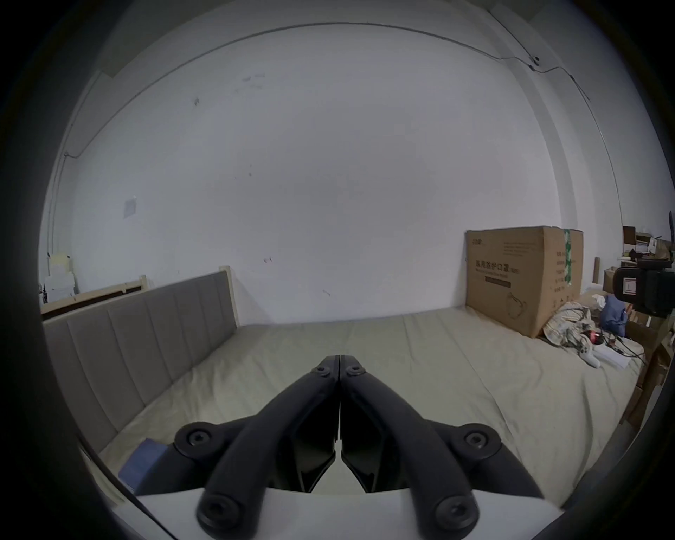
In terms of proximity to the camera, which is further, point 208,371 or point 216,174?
point 216,174

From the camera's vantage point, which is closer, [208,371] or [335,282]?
[208,371]

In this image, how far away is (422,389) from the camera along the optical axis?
1.596 feet

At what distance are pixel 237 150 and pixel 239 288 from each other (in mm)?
890

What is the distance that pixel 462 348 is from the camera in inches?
25.83

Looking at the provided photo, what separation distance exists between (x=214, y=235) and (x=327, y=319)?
0.888 meters

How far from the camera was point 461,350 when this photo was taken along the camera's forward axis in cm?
64.8

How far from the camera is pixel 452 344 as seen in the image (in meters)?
0.709

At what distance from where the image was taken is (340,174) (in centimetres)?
106.4

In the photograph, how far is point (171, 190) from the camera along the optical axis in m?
1.051

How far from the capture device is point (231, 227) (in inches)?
43.10

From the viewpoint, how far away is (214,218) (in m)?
1.085

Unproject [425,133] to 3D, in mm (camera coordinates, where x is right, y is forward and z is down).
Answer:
(569, 1021, -894)

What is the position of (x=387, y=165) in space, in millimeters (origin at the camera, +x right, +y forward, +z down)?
(292, 1055, -627)

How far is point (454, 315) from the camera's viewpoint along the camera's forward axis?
1019 mm

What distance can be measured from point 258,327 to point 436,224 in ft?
4.081

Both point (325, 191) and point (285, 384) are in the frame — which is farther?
point (325, 191)

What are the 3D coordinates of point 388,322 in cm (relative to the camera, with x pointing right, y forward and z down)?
(27.4, 104.2, 28.1)

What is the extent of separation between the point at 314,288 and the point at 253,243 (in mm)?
450

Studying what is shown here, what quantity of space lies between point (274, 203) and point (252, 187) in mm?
185

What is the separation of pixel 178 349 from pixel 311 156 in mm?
1186
